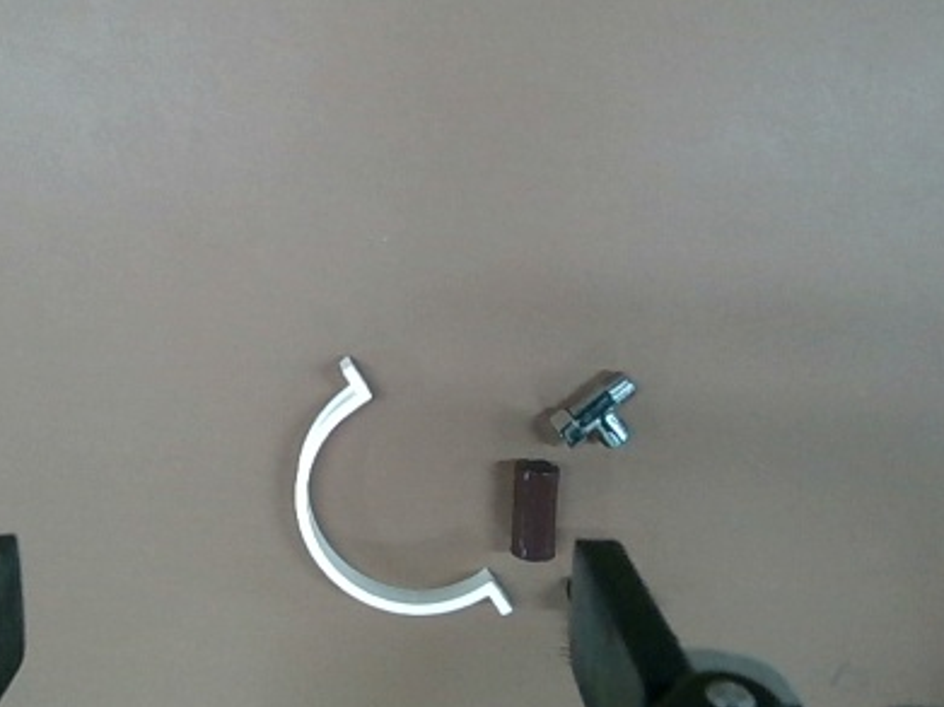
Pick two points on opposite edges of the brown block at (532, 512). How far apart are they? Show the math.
Actual span ≈ 6.5 cm
Endpoints: (532, 462), (532, 561)
Apparent span = 561 − 462 = 99 px
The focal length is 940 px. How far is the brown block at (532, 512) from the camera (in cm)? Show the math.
Distance = focal length × actual span ÷ apparent span = 940 × 6.5 ÷ 99 = 61.7 cm
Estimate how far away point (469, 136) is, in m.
0.614
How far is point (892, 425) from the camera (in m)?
0.636
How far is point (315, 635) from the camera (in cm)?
63.6
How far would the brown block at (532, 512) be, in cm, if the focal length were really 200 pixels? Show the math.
Distance = focal length × actual span ÷ apparent span = 200 × 6.5 ÷ 99 = 13.1 cm
